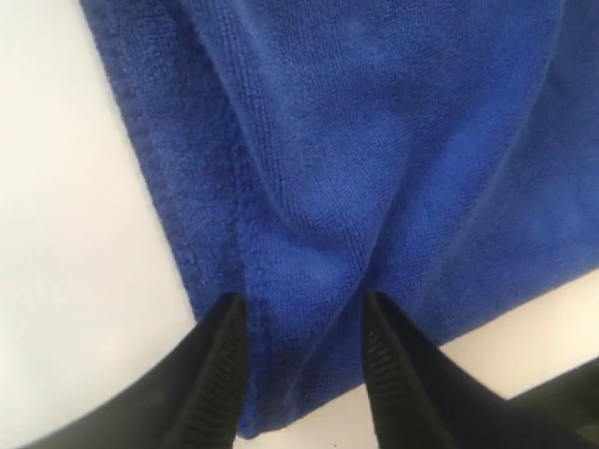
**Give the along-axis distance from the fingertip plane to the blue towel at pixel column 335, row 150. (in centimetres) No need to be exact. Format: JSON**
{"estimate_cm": 3}

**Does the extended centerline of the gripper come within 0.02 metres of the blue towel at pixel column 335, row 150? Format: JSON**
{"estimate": false}

